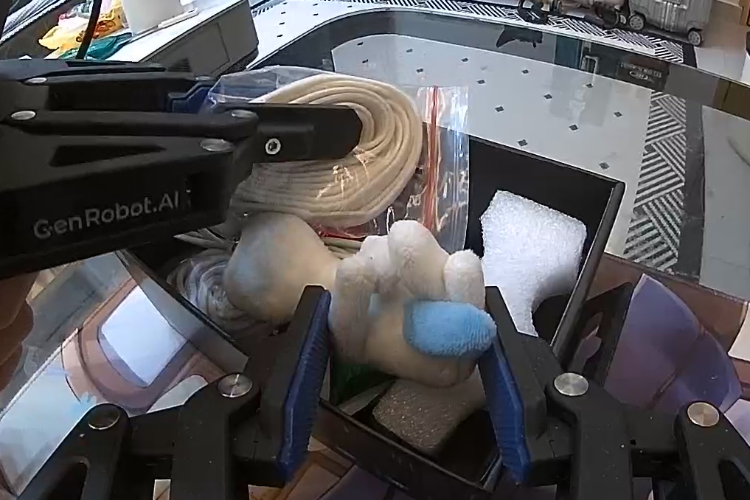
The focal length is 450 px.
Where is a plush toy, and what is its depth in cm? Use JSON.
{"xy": [406, 303], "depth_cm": 10.9}
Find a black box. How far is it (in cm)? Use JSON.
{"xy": [455, 483], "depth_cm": 8.7}
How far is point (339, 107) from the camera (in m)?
0.15
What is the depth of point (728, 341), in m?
0.17
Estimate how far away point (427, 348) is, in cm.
10.0
